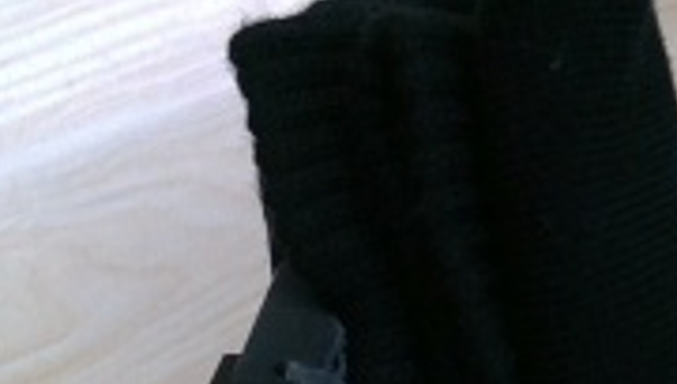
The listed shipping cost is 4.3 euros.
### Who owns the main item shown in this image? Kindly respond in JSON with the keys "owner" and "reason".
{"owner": null, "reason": "The owner cannot be determined from the photograph."}

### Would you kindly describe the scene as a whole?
A dark, ribbed knitted textile fills much of the view and lies on a light surface with a wood-like grain. A dark gripper part reaches in from the bottom edge, near the fabric. The image is somewhat blurry, and the upper left is brightly lit.

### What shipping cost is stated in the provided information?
The stated shipping cost is 4.3 euros.

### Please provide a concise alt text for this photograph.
A blurry close-up shows dark knitted fabric on a pale surface with a wood-like grain.

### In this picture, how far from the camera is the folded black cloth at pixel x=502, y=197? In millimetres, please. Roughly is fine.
76 millimeters.

